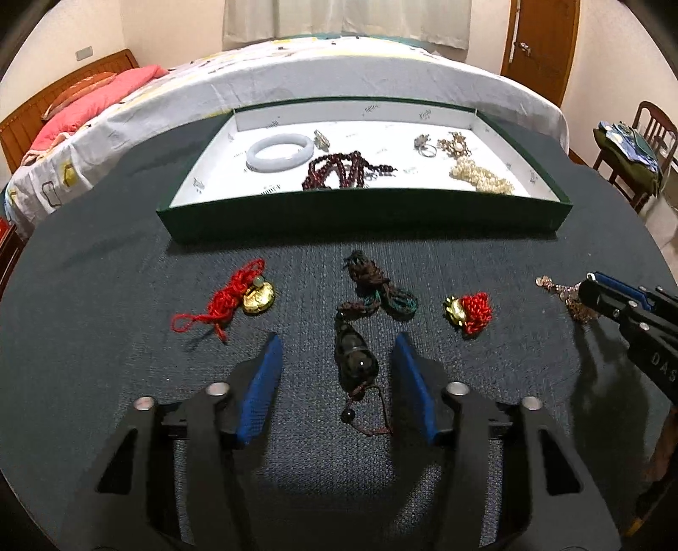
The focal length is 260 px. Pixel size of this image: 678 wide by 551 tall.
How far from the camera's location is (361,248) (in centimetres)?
16.6

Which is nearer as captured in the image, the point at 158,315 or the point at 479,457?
the point at 479,457

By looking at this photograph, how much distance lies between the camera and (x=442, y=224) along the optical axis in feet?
0.56

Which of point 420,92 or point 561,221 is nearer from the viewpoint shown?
point 561,221

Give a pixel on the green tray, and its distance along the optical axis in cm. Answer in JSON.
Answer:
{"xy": [365, 212], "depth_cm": 15.8}

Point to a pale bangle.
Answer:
(280, 153)

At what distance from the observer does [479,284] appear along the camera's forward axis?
0.15 meters

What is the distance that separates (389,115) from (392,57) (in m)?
0.23

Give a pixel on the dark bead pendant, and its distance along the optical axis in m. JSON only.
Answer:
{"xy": [354, 360], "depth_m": 0.111}

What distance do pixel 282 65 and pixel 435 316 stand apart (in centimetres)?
50.1

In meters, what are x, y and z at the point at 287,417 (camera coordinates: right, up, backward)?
(-0.024, -0.067, -0.107)

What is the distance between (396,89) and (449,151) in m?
0.26

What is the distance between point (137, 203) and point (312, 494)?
29.7 centimetres

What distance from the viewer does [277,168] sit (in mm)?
217

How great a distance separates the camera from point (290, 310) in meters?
0.14

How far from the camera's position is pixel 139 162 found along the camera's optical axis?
29.1cm

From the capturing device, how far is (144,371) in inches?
4.48

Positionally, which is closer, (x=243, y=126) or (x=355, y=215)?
(x=355, y=215)

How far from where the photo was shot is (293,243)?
169 millimetres

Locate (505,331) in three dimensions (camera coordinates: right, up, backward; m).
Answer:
(0.098, -0.034, -0.129)
